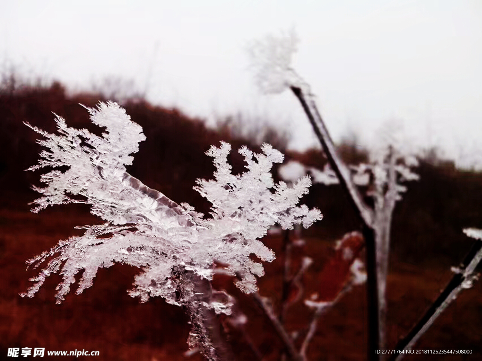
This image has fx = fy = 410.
what is distance of the frost crystal on twig at column 157, row 215 to the camera
Give it in metres.

0.069 m.

